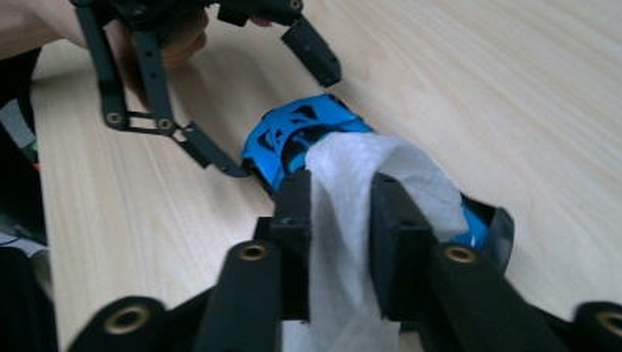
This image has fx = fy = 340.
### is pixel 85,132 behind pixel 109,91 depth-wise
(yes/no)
yes

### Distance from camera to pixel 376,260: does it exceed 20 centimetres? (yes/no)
no

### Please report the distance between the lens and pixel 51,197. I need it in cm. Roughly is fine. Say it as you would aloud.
twenty-three centimetres

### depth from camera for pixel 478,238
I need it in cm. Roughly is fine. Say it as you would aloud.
twelve centimetres

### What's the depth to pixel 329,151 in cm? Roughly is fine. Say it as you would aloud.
eleven centimetres

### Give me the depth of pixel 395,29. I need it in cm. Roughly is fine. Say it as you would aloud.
twenty-five centimetres

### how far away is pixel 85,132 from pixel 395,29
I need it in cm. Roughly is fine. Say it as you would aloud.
twenty-five centimetres

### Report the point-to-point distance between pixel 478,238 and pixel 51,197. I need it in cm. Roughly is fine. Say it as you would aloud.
twenty-seven centimetres

